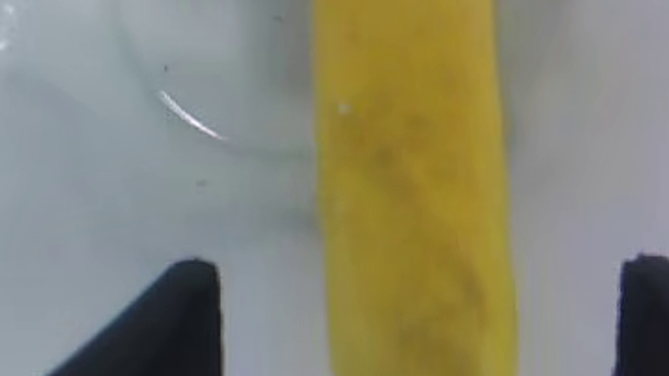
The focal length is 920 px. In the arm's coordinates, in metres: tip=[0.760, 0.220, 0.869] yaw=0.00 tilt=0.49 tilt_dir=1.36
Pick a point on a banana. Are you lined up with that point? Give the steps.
Banana: at (410, 116)
Spot straight below the gripper: (394, 290)
Offset right in the picture ≈ 0.004 m
Offset up in the picture ≈ 0.031 m
Picture right, in the arm's axes = (cos(yaw), sin(yaw)) = (cos(0.00), sin(0.00)) = (1.000, 0.000)
Picture up, in the arm's axes = (-sin(yaw), cos(yaw)) = (0.000, 1.000)
Move = offset right * picture right + offset up * picture up = 0.004 * (1.000, 0.000) + 0.031 * (0.000, 1.000) = (0.004, 0.031) m
New position = tip + move = (0.760, 0.220) + (0.004, 0.031) = (0.764, 0.251) m
Length of the move = sqrt(0.004^2 + 0.031^2) = 0.031 m
Lined up (within 0.02 m)? 0.031 >= 0.02, so no
